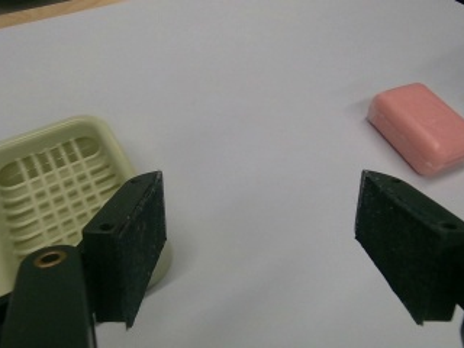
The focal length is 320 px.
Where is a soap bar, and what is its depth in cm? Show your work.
Location: (427, 126)
Edges: (386, 90), (459, 163)
Size in the image = √((459 - 386)² + (163 - 90)²) = 103 px
Real size ≈ 7.8 cm
Distance = focal length × real size / size in the image = 320 × 7.8 / 103 = 24.2 cm
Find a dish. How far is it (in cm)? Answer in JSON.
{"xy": [29, 189], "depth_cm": 19.8}
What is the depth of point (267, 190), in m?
0.228
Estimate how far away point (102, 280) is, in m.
0.069
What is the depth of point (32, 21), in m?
0.372
